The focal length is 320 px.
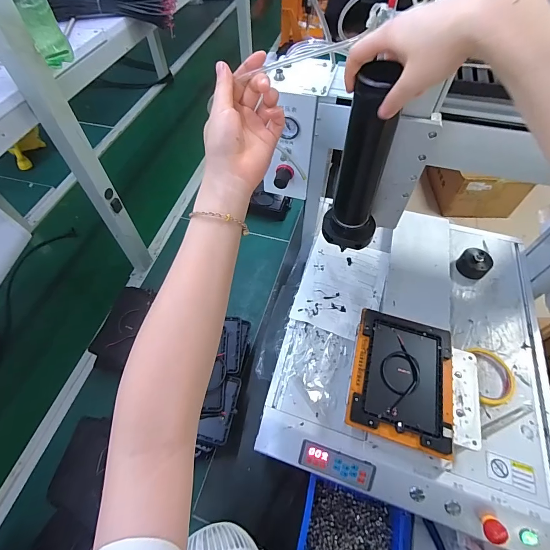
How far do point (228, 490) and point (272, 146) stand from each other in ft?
2.144

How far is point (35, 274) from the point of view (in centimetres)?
102.5

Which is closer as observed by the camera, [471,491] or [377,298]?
[471,491]

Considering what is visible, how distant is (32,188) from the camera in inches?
45.76

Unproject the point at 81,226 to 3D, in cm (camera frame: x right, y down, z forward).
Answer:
(-63.1, -16.1, 101.1)

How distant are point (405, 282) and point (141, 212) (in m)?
1.233

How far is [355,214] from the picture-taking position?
18.69 inches

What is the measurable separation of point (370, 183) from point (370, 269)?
12.93 inches

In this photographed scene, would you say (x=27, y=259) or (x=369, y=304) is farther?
(x=27, y=259)

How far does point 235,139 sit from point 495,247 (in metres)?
0.734

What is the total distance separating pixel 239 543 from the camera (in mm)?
550

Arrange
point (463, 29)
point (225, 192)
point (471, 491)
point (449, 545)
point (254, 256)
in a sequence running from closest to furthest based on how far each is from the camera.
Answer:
point (463, 29) → point (225, 192) → point (471, 491) → point (449, 545) → point (254, 256)

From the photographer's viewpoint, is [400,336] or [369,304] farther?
[369,304]

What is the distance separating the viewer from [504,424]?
0.587 metres

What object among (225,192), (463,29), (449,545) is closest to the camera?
(463,29)

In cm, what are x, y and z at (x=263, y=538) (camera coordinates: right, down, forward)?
(-2.3, 46.5, 63.9)

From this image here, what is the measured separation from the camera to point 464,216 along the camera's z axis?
83.55 inches

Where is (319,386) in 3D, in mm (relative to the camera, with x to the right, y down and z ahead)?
(78, 193, 609)

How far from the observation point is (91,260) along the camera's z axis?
1007 mm

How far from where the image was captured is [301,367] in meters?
0.624

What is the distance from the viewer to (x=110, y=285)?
106.1cm

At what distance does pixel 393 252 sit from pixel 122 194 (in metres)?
1.185

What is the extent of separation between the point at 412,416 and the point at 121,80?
1.671m
